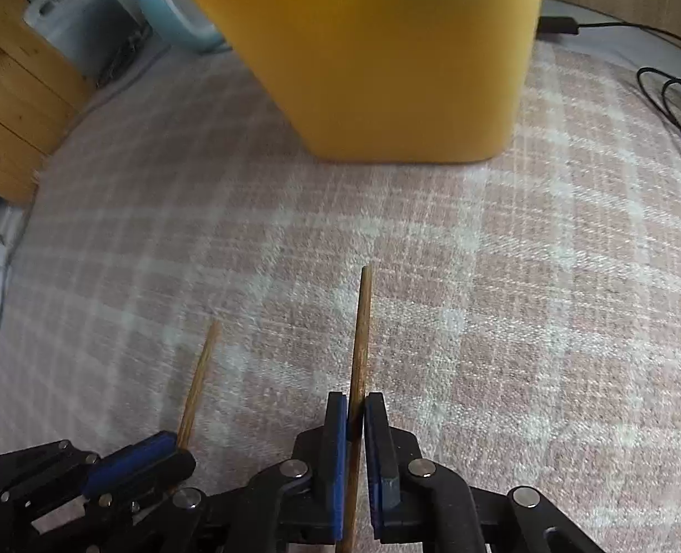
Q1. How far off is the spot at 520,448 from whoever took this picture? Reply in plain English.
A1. Its depth is about 115 mm.

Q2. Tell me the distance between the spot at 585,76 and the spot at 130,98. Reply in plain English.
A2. approx 465 mm

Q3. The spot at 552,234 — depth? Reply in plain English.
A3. It's roughly 142 mm from the lens.

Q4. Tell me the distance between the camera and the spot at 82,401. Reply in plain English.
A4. 189 mm, roughly.

